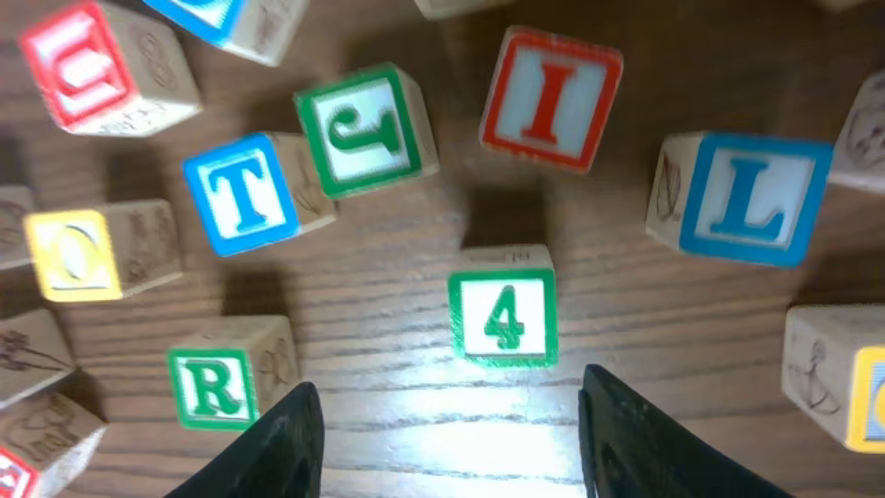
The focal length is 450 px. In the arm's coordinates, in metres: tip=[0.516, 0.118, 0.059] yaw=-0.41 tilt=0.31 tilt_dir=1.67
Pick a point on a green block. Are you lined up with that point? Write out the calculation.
Green block: at (502, 282)
Going straight down, the gripper lands at: (457, 347)
Error right in the image: about 0.012 m
Error up in the image: about 0.019 m
Image right, in the arm's axes = (cos(yaw), sin(yaw)) = (cos(-0.41), sin(-0.41)) = (0.917, -0.399)
Image up, in the arm's axes = (-sin(yaw), cos(yaw)) = (0.399, 0.917)
Move = error right * image right + error up * image up = 0.012 * (0.917, -0.399) + 0.019 * (0.399, 0.917) = (0.019, 0.013) m
Target = tip + move = (0.516, 0.118) + (0.019, 0.013) = (0.535, 0.131) m
Length of the move = sqrt(0.019^2 + 0.013^2) = 0.023 m
Lined up (within 0.02 m)? 0.023 >= 0.02, so no
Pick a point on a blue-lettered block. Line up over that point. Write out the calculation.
Blue-lettered block: at (739, 187)
Going straight down, the gripper lands at: (457, 347)
Error right in the image: about 0.070 m
Error up in the image: about 0.047 m
Image right, in the arm's axes = (cos(yaw), sin(yaw)) = (cos(-0.41), sin(-0.41)) = (0.917, -0.399)
Image up, in the arm's axes = (-sin(yaw), cos(yaw)) = (0.399, 0.917)
Move = error right * image right + error up * image up = 0.070 * (0.917, -0.399) + 0.047 * (0.399, 0.917) = (0.083, 0.015) m
Target = tip + move = (0.516, 0.118) + (0.083, 0.015) = (0.599, 0.133) m
Length of the move = sqrt(0.083^2 + 0.015^2) = 0.084 m
Already lined up (within 0.02 m)? 0.084 >= 0.02, so no
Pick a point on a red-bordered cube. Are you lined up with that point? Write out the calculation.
Red-bordered cube: at (557, 74)
Going straight down, the gripper lands at: (457, 347)
Error right in the image: about 0.025 m
Error up in the image: about 0.074 m
Image right, in the arm's axes = (cos(yaw), sin(yaw)) = (cos(-0.41), sin(-0.41)) = (0.917, -0.399)
Image up, in the arm's axes = (-sin(yaw), cos(yaw)) = (0.399, 0.917)
Move = error right * image right + error up * image up = 0.025 * (0.917, -0.399) + 0.074 * (0.399, 0.917) = (0.052, 0.058) m
Target = tip + move = (0.516, 0.118) + (0.052, 0.058) = (0.568, 0.176) m
Length of the move = sqrt(0.052^2 + 0.058^2) = 0.078 m
Lined up (within 0.02 m)? 0.078 >= 0.02, so no
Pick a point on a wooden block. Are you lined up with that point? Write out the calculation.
Wooden block: at (103, 54)
Going straight down, the gripper lands at: (457, 347)
Error right in the image: about -0.104 m
Error up in the image: about 0.084 m
Image right, in the arm's axes = (cos(yaw), sin(yaw)) = (cos(-0.41), sin(-0.41)) = (0.917, -0.399)
Image up, in the arm's axes = (-sin(yaw), cos(yaw)) = (0.399, 0.917)
Move = error right * image right + error up * image up = -0.104 * (0.917, -0.399) + 0.084 * (0.399, 0.917) = (-0.062, 0.119) m
Target = tip + move = (0.516, 0.118) + (-0.062, 0.119) = (0.454, 0.237) m
Length of the move = sqrt((-0.062)^2 + 0.119^2) = 0.134 m
Lined up (within 0.02 m)? 0.134 >= 0.02, so no
